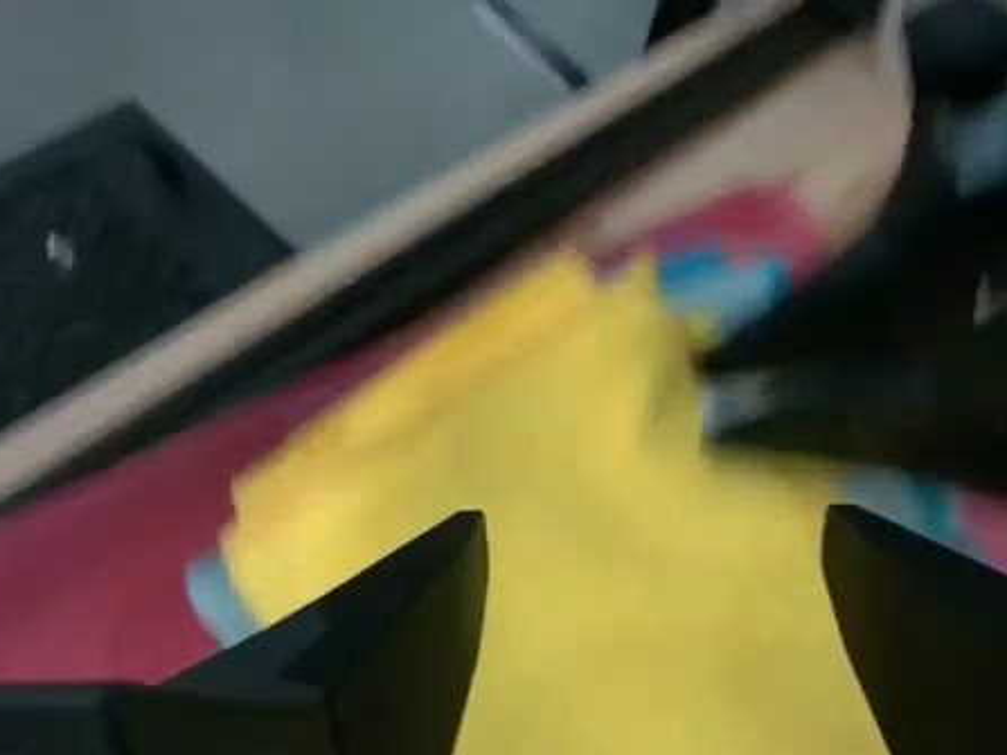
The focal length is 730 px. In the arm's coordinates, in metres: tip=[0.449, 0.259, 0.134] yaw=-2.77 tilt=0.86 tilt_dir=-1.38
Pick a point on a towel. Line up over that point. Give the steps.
Towel: pixel (535, 519)
Going straight down, the gripper lands at: (560, 639)
Offset right in the image ≈ -0.008 m
Offset up in the image ≈ 0.030 m
Image right, in the arm's axes = (cos(yaw), sin(yaw)) = (cos(-2.77), sin(-2.77)) = (-0.932, -0.363)
Image up, in the arm's axes = (-sin(yaw), cos(yaw)) = (0.363, -0.932)
Move = offset right · image right + offset up · image up = -0.008 · (-0.932, -0.363) + 0.030 · (0.363, -0.932) = (0.018, -0.025) m
Target = tip + move = (0.449, 0.259) + (0.018, -0.025) = (0.467, 0.234) m
Length of the move = √(0.018² + (-0.025)²) = 0.031 m
Lined up to begin with (within 0.02 m)? 0.031 ≥ 0.02, so no
